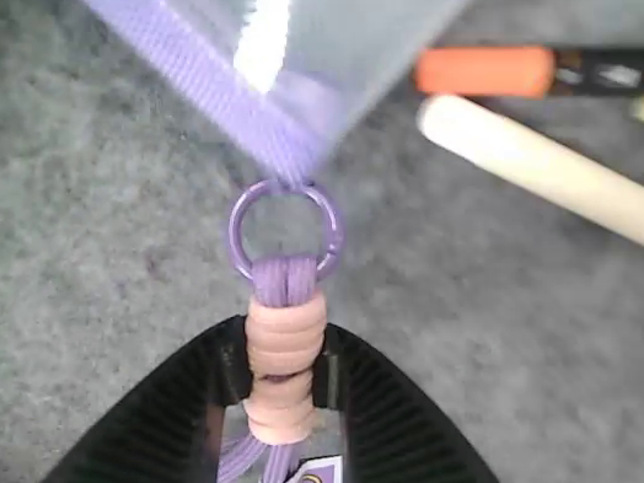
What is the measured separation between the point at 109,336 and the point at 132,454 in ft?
0.309

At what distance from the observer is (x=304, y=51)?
0.126 m

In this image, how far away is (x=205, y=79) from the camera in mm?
97

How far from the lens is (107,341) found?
0.174 metres

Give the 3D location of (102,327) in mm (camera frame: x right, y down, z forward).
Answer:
(-68, 27, 171)

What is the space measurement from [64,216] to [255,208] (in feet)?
0.172

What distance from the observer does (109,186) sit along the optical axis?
146 millimetres

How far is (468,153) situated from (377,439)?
2.67 inches

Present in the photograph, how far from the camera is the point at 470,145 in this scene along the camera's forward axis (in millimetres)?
125

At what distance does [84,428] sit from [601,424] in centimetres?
17.6

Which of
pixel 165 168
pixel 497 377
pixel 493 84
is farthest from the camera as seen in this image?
pixel 497 377

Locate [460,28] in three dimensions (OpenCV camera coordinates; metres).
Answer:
(0.030, -0.046, 0.122)

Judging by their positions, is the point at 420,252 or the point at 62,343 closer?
the point at 420,252

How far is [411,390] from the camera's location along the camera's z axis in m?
0.103

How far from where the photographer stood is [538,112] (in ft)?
0.430

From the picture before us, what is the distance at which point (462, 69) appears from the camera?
0.118 meters

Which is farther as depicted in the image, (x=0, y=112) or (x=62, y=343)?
(x=62, y=343)
